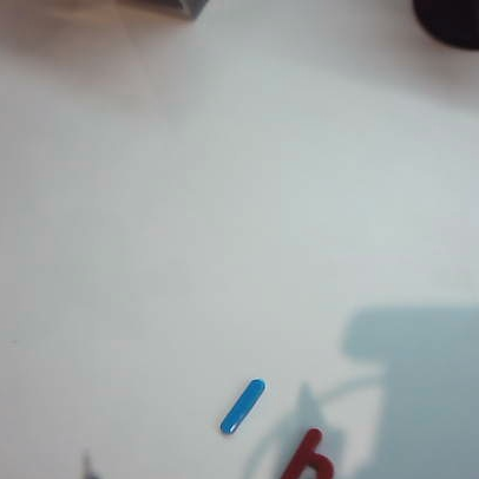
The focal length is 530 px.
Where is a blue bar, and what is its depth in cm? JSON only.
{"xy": [247, 400], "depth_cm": 27.6}
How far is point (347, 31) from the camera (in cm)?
34.0
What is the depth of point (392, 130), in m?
0.31
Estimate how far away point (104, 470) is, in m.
0.29
